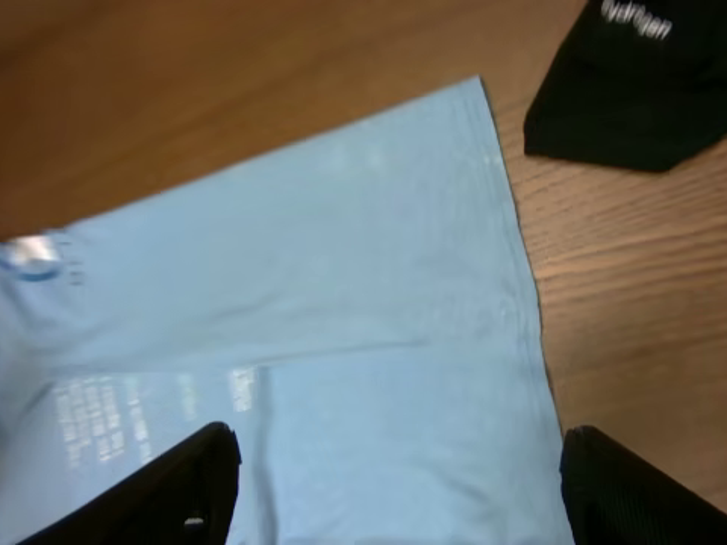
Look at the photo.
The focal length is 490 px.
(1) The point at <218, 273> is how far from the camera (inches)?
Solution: 17.6 inches.
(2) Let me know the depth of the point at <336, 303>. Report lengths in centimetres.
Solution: 40.0 centimetres.
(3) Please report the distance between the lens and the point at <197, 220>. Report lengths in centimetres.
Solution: 45.8 centimetres.
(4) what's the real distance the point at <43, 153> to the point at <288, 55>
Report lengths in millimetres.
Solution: 303 millimetres.
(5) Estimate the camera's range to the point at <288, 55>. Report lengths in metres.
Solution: 0.427 metres.
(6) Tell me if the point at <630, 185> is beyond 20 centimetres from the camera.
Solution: Yes.
